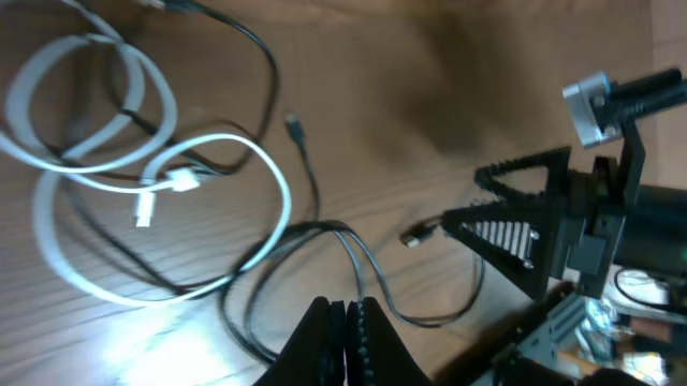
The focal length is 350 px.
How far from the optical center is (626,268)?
24.5cm

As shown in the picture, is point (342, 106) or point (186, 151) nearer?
point (186, 151)

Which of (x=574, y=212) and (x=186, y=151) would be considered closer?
(x=574, y=212)

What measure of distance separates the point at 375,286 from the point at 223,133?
196 mm

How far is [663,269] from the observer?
0.683 ft

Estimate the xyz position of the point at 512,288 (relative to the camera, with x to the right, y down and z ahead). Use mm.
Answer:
(219, 126, 457)

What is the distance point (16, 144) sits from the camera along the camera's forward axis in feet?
0.632

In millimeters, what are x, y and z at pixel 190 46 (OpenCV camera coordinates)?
(-106, -100, 236)

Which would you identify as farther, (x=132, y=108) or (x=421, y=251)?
(x=421, y=251)

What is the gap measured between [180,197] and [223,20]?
0.129m

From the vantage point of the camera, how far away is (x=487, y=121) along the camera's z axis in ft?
1.337

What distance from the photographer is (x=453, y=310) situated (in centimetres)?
39.8

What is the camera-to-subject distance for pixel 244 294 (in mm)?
268

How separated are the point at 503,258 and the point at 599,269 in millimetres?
52

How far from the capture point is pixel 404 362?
2.36 inches

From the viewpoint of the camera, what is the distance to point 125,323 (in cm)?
22.6

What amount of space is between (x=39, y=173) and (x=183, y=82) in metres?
0.099
